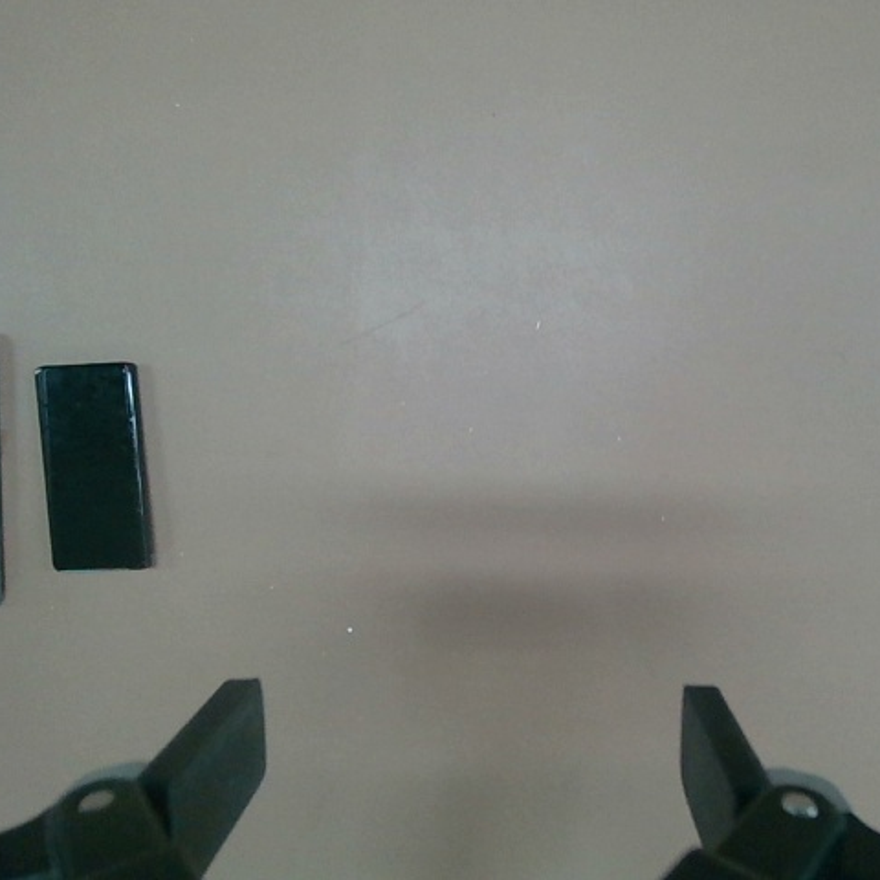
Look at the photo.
length the phone at (88, 402) please -> 6.1 inches.
